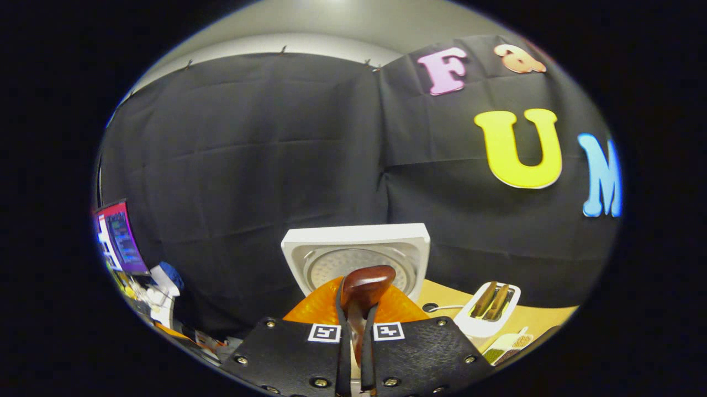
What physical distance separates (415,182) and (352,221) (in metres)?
0.41

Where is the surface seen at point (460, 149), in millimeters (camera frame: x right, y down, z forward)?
(400, -224, 561)

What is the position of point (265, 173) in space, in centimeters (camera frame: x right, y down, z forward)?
(-45.3, -16.1, 80.2)

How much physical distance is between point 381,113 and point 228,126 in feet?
2.53

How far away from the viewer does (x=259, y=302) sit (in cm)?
82.3

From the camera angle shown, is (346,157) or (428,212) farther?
(346,157)

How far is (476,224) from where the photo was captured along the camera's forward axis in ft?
1.83

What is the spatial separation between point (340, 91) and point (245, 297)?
1.53 m

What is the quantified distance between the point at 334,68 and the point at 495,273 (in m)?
1.49

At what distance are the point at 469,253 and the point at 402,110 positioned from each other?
2.512 feet

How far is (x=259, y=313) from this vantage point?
0.82 meters

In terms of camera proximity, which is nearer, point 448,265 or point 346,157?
point 448,265

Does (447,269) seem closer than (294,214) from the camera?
Yes

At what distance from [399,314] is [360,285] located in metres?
0.03

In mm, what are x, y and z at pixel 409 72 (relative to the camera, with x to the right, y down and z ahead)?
(265, -722, 616)

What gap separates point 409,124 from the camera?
0.69 metres

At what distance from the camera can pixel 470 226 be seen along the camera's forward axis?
576 mm

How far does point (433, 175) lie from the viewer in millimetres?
653

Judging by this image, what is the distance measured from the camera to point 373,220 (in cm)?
85.5

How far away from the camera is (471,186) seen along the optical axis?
55.5cm

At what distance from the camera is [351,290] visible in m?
0.09
